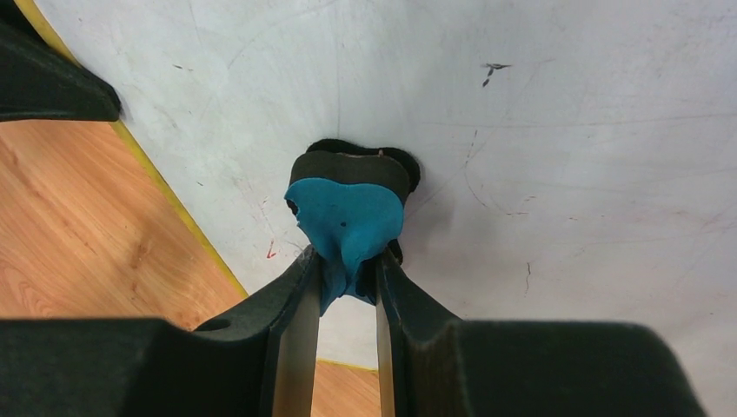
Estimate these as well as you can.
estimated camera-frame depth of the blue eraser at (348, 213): 4 in
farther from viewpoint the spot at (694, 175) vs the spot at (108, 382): the spot at (694, 175)
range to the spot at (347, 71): 4 in
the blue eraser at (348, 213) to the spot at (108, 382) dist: 3 in
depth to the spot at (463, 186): 5 in
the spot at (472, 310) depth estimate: 7 in
